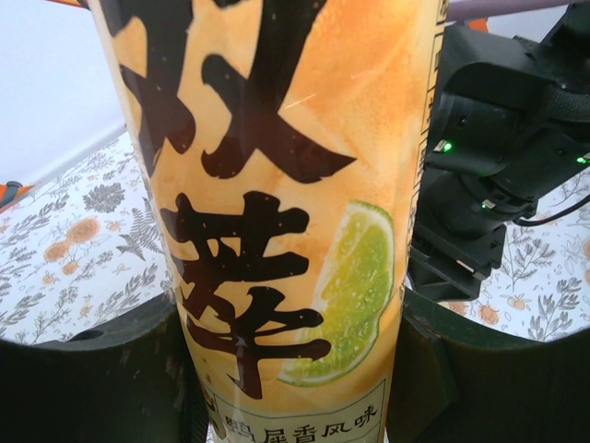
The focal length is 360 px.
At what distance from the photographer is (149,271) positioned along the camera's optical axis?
0.446 meters

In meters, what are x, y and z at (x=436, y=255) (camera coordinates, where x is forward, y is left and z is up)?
(0.286, -0.115, -0.026)

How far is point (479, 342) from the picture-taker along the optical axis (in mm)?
69

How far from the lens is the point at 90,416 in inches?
2.07

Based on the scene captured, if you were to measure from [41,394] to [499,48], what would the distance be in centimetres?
21.0

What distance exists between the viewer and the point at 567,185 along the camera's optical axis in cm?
49.7

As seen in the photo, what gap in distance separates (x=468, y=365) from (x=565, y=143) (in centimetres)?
18.5

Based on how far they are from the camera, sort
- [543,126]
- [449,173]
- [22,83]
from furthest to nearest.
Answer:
[22,83], [449,173], [543,126]

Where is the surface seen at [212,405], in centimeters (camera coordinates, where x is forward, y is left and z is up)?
(9.1, 2.0, -4.7)

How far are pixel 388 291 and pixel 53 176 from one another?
0.646 m

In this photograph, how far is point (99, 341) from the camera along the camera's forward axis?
67 millimetres

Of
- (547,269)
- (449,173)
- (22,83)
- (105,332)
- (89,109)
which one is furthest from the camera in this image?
(89,109)

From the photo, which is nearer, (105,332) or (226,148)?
(226,148)

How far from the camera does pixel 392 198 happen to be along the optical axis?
0.062m

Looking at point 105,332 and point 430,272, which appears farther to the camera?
point 430,272

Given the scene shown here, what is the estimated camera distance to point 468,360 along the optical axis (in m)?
0.061

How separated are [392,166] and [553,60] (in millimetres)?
182

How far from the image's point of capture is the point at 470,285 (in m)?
0.285

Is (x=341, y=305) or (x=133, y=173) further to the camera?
(x=133, y=173)

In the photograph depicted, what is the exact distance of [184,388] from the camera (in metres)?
0.089

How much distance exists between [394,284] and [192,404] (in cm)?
6.2

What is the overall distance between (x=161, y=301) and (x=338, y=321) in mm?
52

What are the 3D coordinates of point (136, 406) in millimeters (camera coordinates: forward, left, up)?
(66, 29, -34)
